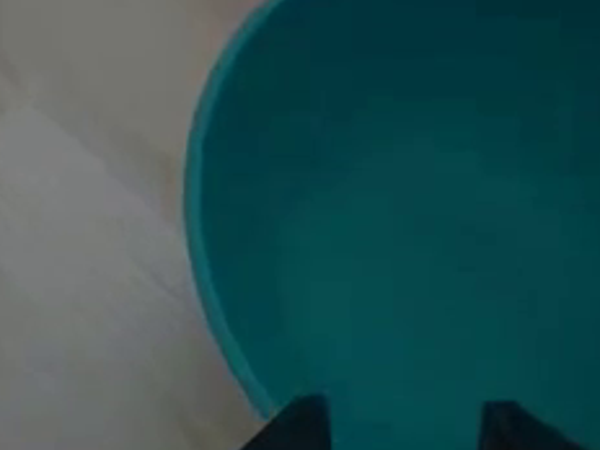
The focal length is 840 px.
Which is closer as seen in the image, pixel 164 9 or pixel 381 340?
pixel 381 340

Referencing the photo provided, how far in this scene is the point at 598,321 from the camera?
0.776 feet

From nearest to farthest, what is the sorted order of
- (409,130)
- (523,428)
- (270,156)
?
1. (523,428)
2. (270,156)
3. (409,130)

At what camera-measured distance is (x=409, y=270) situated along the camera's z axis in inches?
9.63

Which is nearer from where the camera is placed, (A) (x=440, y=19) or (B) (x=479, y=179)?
(A) (x=440, y=19)

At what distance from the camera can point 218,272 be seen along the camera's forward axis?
7.13 inches

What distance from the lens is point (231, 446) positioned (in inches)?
8.94

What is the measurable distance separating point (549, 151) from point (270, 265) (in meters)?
0.090

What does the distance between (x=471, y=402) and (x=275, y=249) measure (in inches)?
2.79

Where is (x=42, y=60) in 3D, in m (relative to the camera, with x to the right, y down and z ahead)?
(-0.077, -0.049, 0.258)

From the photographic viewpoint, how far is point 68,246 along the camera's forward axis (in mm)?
239

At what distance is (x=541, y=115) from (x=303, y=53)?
2.99 inches

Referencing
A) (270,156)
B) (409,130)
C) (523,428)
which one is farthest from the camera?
(409,130)

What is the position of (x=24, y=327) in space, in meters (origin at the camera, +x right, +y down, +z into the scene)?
(-0.075, 0.028, 0.229)

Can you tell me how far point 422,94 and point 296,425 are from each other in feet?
0.539

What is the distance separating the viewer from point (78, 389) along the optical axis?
226mm

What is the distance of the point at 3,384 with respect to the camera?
22.3 cm

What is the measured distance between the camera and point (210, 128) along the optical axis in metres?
0.184

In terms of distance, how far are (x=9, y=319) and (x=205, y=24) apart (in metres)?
0.111

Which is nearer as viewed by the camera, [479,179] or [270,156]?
[270,156]

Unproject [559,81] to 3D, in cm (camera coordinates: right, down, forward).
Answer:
(7.3, -4.0, 23.5)

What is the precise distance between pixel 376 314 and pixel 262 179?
52mm

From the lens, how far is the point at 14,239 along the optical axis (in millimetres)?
237
